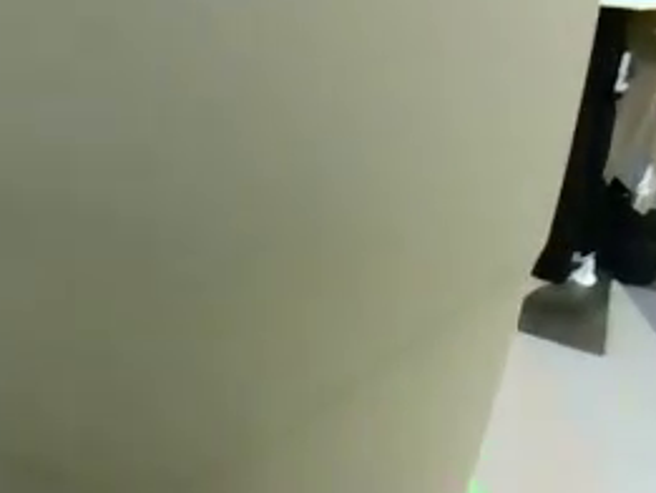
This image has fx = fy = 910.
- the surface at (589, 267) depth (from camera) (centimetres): 228.0
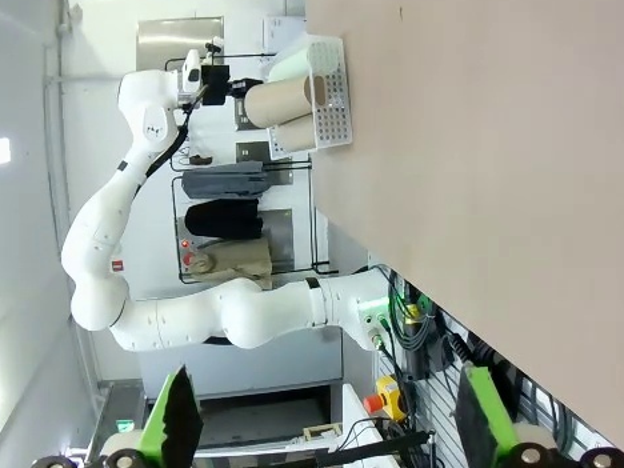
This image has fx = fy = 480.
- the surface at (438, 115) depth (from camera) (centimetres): 51.3
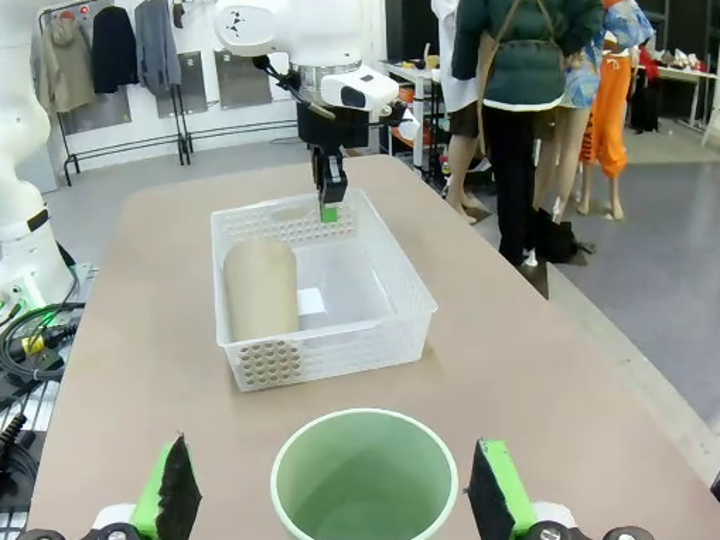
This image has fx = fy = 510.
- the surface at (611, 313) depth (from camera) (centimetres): 203.2
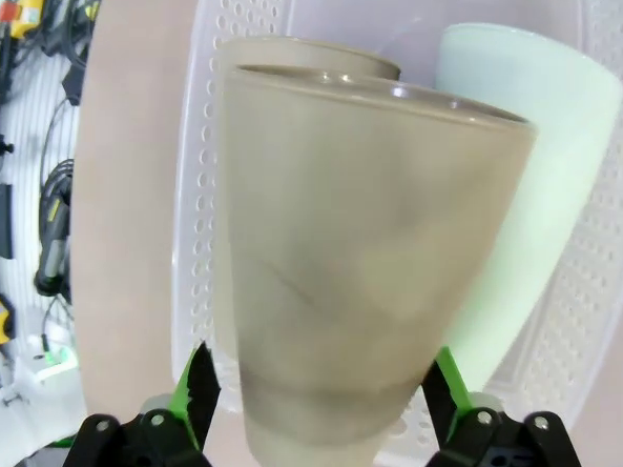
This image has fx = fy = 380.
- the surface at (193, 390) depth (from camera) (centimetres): 10.6
